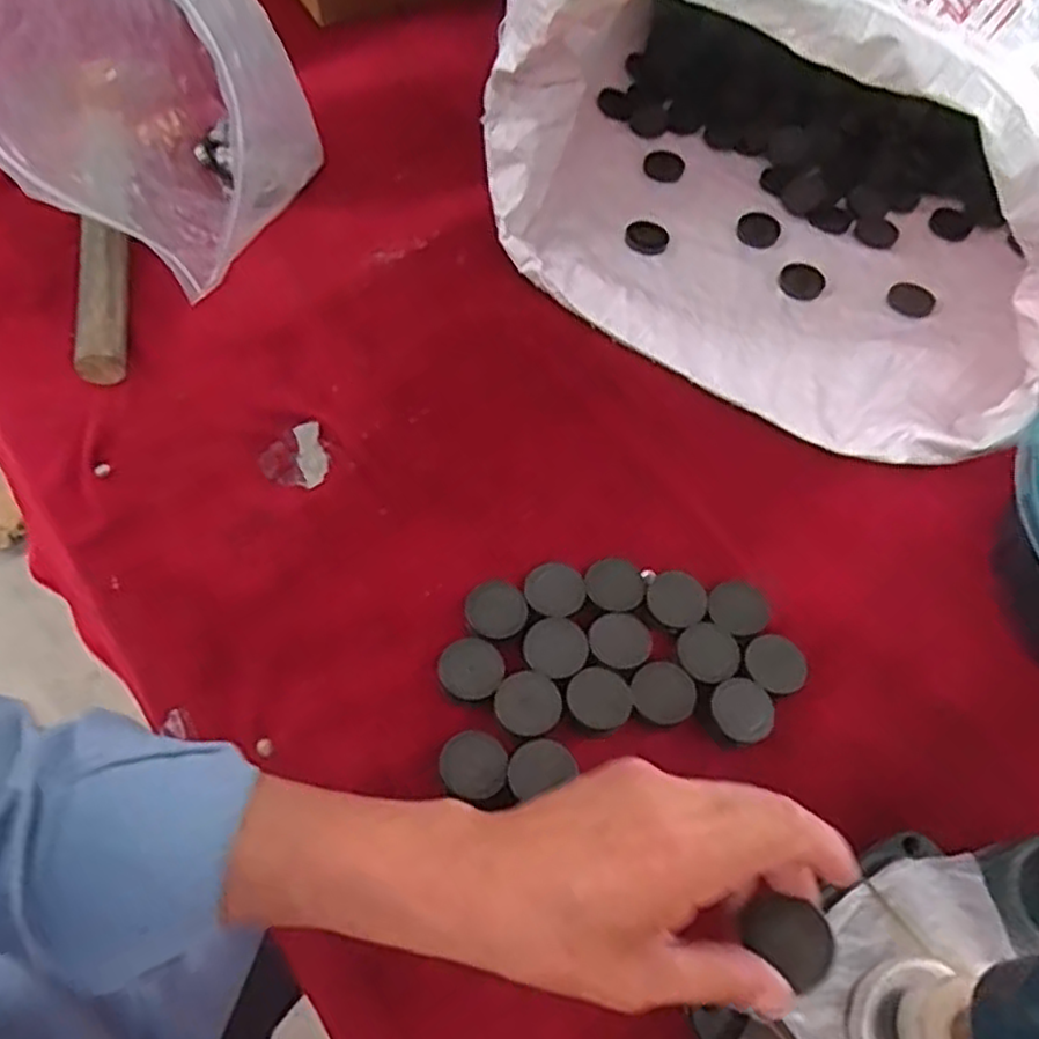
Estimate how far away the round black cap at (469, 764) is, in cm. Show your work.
Edges: (474, 729), (474, 804)
Physical size: about 3.6 cm
Size in the image = 804 - 729 = 75 px
Focal length: about 820 px
Depth = focal length * physical size / size in the image = 820 * 3.6 / 75 = 39.4 cm
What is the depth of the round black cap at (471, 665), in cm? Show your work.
Edges: (437, 669), (505, 669)
Physical size: about 3.5 cm
Size in the image = 505 - 437 = 68 px
Depth = focal length * physical size / size in the image = 820 * 3.5 / 68 = 42.2 cm
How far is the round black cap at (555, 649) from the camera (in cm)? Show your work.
Edges: (522, 649), (589, 649)
Physical size: about 3.5 cm
Size in the image = 589 - 522 = 67 px
Depth = focal length * physical size / size in the image = 820 * 3.5 / 67 = 42.8 cm
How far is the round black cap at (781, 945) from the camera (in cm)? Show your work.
Edges: (747, 900), (828, 974)
Physical size: about 4.2 cm
Size in the image = sqrt((828 - 747)^2 + (974 - 900)^2) = 110 px
Depth = focal length * physical size / size in the image = 820 * 4.2 / 110 = 31.3 cm
